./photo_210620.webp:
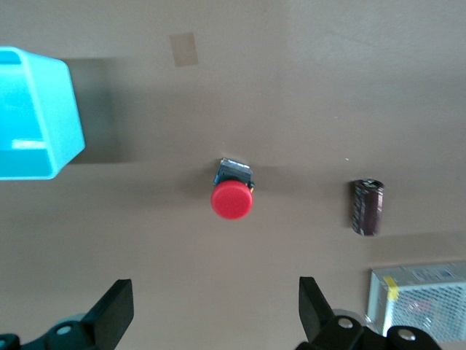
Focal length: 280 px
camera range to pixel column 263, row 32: 27.4cm
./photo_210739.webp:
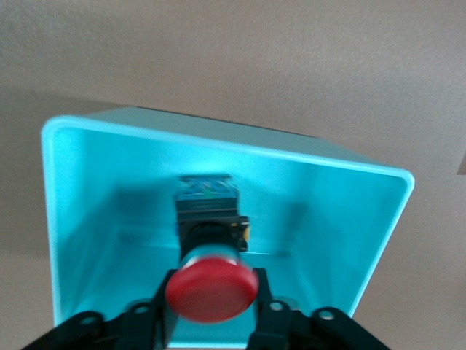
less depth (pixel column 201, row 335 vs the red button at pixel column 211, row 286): the red button at pixel column 211, row 286
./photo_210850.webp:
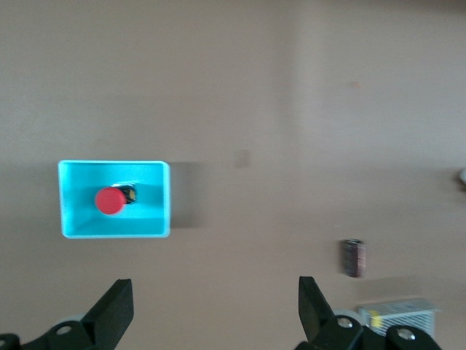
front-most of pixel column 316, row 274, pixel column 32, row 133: pixel column 32, row 133
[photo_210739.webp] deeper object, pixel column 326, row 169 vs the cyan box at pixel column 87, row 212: pixel column 326, row 169
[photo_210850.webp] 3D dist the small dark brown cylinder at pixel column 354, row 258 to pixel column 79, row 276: 46.9cm
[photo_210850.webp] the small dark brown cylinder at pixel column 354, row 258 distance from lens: 48.7cm
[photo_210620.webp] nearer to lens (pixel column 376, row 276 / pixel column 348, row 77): pixel column 348, row 77
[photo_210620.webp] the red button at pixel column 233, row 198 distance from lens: 25.5cm
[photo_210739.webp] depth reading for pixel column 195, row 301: 11.6cm
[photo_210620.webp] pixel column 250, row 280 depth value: 38.2cm
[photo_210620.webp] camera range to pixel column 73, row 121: 28.7cm
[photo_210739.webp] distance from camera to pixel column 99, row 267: 16.3cm
